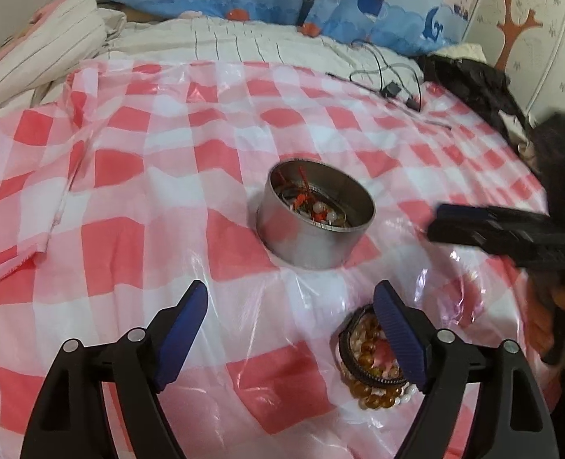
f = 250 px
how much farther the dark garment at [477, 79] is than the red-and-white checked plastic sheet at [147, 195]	35 cm.
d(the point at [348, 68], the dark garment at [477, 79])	46 cm.
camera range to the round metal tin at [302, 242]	19 cm.
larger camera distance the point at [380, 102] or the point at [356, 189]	The point at [380, 102].
